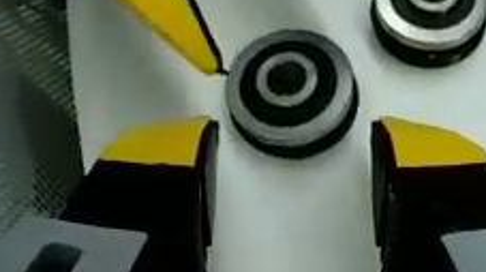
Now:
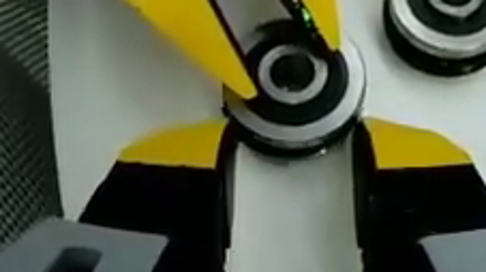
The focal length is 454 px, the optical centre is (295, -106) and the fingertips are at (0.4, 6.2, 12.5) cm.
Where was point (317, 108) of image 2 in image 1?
[310, 108]
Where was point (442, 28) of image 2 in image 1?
[424, 24]
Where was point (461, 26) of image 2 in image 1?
[442, 20]
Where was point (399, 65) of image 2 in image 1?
[388, 60]
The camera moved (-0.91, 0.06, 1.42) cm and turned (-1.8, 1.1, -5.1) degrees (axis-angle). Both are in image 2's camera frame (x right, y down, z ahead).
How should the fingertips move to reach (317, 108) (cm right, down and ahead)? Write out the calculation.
In image 1: (310, 108)
Lens distortion: significant, but it mostly cancels in the depth
Without the rotation = (310, 108) rotated by (1.8, -1.1, 5.1) degrees = (283, 91)
Shift in x = 283 - 317 = -34 px
Pixels from centre = 283 - 295 = -12 px
Depth = (focal length * move right - pixels from centre * move ahead) / shift = (454 * (-0.91) - (-12) * 1.42) / (-34) = (-413.14 - (-17.04)) / (-34) = -396.1 / (-34) = 11.7 cm
Right of the camera ≈ 0.6 cm
Down from the camera ≈ 6.0 cm
Offset = (right, down, depth) - fingertips = (0.6, 6.0, 11.7) - (0.4, 6.2, 12.5) = (0.2, -0.2, -0.8) cm
Would closing now pinch that exact spot? yes
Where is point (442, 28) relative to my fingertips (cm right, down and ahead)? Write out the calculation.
In image 1: (424, 24)
Lens distortion: significant, but it mostly cancels in the depth
Without the rotation = (424, 24) rotated by (1.8, -1.1, 5.1) degrees = (402, 18)
Shift in x = 402 - 442 = -40 px
Pixels from centre = 402 - 295 = 107 px
Depth = (focal length * move right - pixels from centre * move ahead) / shift = (454 * (-0.91) - 107 * 1.42) / (-40) = (-413.14 - 151.94) / (-40) = -565.08 / (-40) = 14.1 cm
Right of the camera ≈ 4.9 cm
Down from the camera ≈ 4.5 cm
Offset = (right, down, depth) - fingertips = (4.9, 4.5, 14.1) - (0.4, 6.2, 12.5) = (4.5, -1.7, 1.6) cm
Would closing now pinch that exact spot? no
